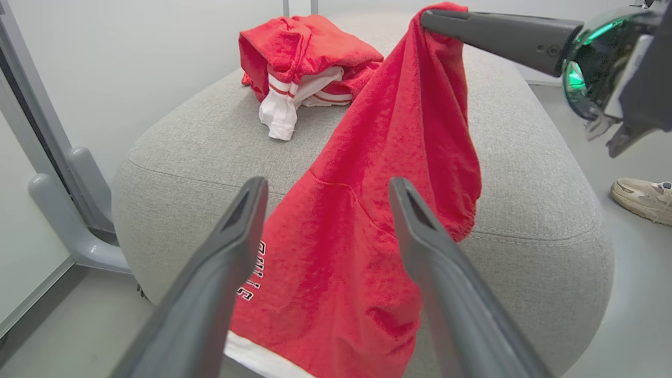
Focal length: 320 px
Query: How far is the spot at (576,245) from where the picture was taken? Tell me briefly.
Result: Roughly 0.26 meters.
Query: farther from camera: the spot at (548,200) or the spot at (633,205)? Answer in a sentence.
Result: That's the spot at (633,205).
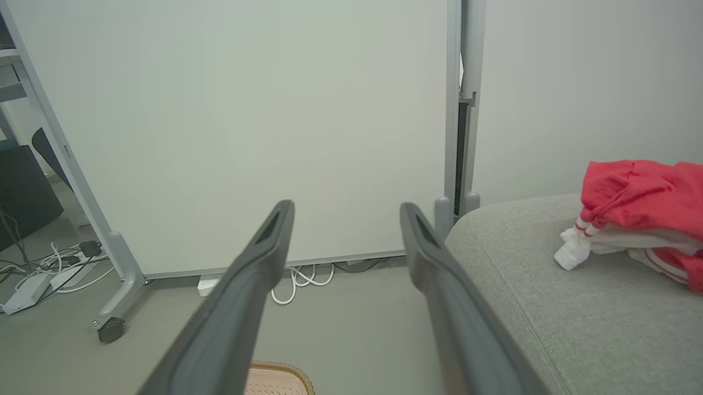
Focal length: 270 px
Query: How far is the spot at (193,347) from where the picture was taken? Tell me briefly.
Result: Roughly 0.05 meters.
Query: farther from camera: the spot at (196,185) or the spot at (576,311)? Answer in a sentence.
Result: That's the spot at (196,185).
